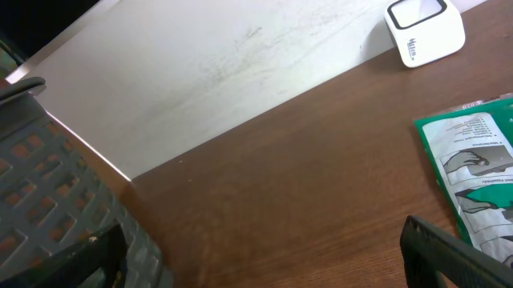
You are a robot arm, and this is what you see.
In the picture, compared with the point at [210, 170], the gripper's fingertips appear lower.
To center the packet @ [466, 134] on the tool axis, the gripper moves 21.4 centimetres to the right and 3.5 centimetres down.
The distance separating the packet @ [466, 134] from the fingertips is 27.6 centimetres.
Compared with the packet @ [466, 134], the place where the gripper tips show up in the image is lower.
